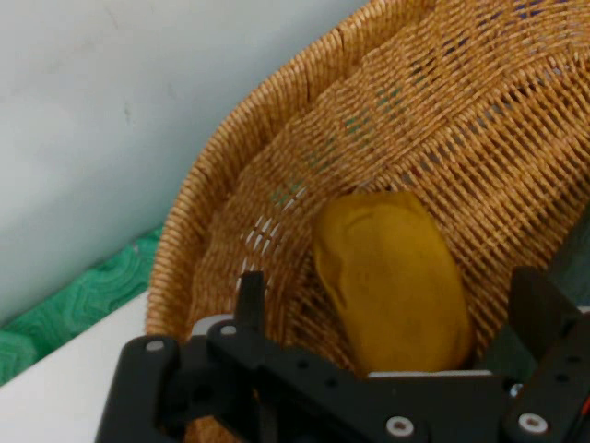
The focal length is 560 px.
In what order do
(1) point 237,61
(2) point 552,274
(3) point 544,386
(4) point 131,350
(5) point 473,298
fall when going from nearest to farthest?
(3) point 544,386
(4) point 131,350
(2) point 552,274
(5) point 473,298
(1) point 237,61

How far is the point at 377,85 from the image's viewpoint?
268mm

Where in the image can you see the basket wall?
[415,119]

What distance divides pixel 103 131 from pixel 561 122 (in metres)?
0.303

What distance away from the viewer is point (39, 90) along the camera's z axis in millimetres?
348

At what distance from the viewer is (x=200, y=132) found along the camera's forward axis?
48.2 centimetres

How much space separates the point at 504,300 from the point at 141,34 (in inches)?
10.61

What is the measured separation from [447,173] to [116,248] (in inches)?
14.86

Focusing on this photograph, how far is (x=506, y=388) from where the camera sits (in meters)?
0.113

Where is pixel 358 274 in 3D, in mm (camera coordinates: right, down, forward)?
(25, 21, 222)

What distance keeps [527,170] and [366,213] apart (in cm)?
10.2

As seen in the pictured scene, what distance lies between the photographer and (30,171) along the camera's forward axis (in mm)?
400

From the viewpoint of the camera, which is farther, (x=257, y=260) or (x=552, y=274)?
(x=257, y=260)

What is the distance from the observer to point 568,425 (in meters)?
0.092

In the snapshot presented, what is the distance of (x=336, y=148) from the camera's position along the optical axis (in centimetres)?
27.5

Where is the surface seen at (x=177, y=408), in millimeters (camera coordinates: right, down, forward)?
(-27, 43, 129)

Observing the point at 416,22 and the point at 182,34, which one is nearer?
the point at 416,22

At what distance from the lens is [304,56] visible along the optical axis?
0.228m
